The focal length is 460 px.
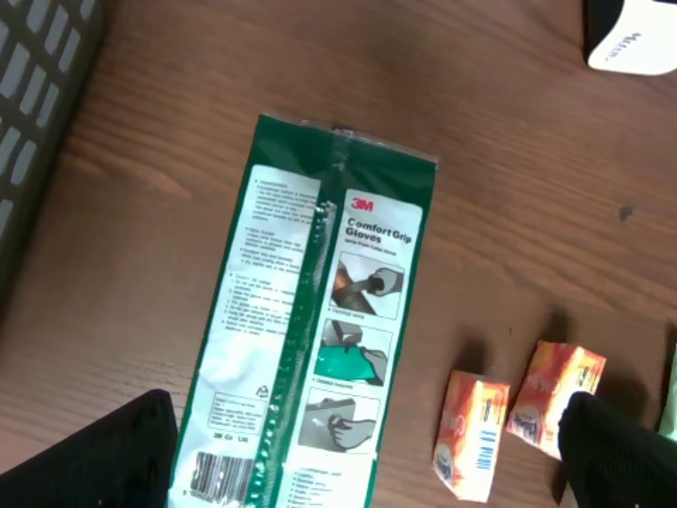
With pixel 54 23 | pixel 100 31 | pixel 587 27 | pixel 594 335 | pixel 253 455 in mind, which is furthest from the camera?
pixel 587 27

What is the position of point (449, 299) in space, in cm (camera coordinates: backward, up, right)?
(-34.7, -3.5, 8.5)

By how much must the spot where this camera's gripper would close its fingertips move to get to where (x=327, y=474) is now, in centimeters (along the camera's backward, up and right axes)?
(-21.5, -11.6, -1.1)

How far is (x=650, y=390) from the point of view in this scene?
1.182 ft

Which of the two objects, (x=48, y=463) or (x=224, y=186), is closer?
(x=48, y=463)

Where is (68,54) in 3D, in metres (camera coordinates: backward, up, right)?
(-0.279, 0.118, -0.160)

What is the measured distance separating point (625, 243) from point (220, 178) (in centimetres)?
33.1

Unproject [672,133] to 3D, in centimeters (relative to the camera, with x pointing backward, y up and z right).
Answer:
(-38.8, 10.7, 29.7)

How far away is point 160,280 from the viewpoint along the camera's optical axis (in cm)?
32.3

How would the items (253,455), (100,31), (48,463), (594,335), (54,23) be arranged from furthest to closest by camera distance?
(594,335), (100,31), (253,455), (54,23), (48,463)

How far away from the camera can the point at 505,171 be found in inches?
14.32

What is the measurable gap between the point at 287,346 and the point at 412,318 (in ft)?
0.31

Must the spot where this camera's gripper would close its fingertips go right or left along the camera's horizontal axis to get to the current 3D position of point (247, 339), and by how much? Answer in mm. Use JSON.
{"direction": "left", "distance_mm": 66}

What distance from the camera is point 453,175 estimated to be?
0.36m

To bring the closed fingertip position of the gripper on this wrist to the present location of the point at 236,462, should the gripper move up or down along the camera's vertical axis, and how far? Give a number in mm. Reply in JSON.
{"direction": "down", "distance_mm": 103}

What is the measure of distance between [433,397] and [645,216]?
0.786ft

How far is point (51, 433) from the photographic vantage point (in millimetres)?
305

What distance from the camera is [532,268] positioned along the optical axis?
0.36 m

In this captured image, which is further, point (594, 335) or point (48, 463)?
point (594, 335)

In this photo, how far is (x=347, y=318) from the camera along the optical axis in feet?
1.05

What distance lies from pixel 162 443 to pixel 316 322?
8.76 inches

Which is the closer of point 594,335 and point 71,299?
point 71,299

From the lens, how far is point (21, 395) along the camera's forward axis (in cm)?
30.5

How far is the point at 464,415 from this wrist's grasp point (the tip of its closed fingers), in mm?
226

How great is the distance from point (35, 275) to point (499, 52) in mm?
387

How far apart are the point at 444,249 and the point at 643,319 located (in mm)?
183

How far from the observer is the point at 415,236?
0.34 m
